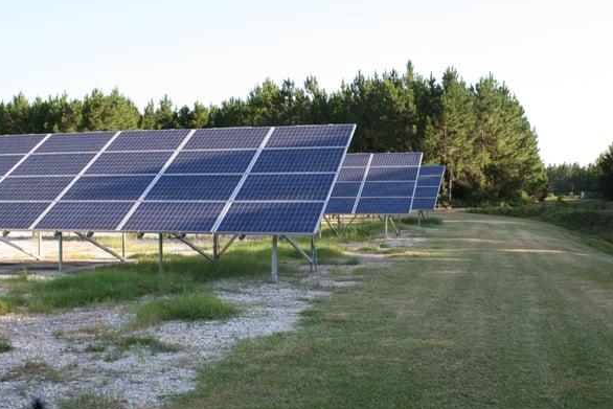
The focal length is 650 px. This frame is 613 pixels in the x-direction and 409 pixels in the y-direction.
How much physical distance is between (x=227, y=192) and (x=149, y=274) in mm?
2991

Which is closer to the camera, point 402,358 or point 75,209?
point 402,358

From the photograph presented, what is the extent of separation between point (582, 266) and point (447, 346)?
12.8m

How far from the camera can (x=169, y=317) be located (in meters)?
11.2

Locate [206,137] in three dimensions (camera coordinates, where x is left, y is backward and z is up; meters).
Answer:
(3.16, -20.50, 2.12)

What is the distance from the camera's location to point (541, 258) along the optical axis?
72.8ft

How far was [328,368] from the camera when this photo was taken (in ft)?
26.1

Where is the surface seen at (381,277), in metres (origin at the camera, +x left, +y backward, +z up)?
(-1.92, -16.63, -1.88)

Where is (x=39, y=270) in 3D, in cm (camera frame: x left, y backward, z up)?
(759, -1843, -187)

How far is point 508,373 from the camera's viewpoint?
7.72 meters

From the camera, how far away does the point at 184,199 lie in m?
17.0

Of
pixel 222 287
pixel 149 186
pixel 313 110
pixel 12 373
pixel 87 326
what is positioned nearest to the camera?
pixel 12 373

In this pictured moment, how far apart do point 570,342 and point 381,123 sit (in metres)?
64.3

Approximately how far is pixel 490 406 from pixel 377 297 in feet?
22.5

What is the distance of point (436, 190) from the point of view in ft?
138

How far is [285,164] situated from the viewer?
18128mm

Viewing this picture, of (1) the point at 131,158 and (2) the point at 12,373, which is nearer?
(2) the point at 12,373

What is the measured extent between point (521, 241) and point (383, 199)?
6.81 metres

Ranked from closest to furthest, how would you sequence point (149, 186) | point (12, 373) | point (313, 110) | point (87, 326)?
point (12, 373) → point (87, 326) → point (149, 186) → point (313, 110)

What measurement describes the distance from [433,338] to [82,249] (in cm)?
1843

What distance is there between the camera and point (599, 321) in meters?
10.9

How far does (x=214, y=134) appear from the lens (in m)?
20.7

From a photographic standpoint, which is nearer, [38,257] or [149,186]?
[149,186]
